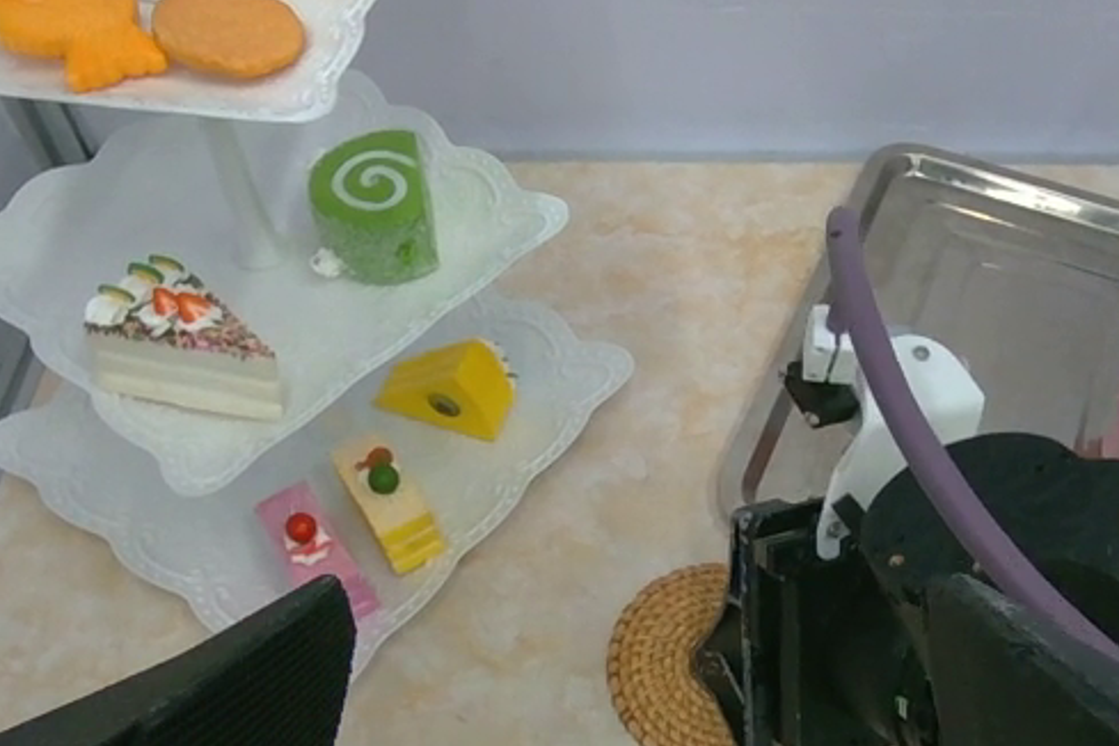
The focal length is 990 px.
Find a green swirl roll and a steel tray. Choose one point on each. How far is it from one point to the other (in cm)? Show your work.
Green swirl roll: at (369, 175), depth ≈ 40.2 cm
Steel tray: at (1090, 298), depth ≈ 61.2 cm
Offset in the image plane ≈ 39.1 cm
Depth offset = 61.2 - 40.2 = 21.0 cm
Distance = sqrt(offset in the image plane^2 + depth offset^2) = sqrt(39.1^2 + 21.0^2) = 44.4 cm
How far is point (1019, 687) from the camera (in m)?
0.114
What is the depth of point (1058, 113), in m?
0.694
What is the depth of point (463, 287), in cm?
40.3
